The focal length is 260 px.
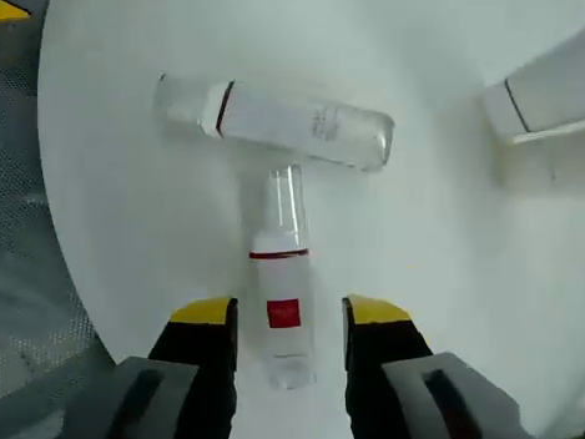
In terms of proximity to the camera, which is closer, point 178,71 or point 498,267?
point 178,71

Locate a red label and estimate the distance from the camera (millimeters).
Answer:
[283, 306], 116 millimeters

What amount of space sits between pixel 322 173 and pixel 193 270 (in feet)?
0.298

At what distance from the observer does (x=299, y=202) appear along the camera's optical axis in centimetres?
12.5

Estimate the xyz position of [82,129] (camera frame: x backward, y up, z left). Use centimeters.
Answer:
(-13.2, 5.7, 14.6)

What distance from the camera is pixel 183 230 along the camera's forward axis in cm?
14.1

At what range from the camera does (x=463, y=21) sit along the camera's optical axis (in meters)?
0.131

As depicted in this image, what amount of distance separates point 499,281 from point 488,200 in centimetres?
6.6

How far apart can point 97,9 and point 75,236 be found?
0.187 m

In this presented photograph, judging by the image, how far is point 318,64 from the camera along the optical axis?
13.4cm

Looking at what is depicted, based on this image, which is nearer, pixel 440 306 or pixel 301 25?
pixel 301 25

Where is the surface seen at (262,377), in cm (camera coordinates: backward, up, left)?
(-15.2, -10.6, 1.9)

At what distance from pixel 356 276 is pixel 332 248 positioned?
0.073 ft

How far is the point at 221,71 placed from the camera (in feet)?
0.434

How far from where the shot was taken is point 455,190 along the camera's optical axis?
144 millimetres

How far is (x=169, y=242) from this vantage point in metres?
0.142

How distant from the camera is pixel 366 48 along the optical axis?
0.133m

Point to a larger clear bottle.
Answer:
[281,125]
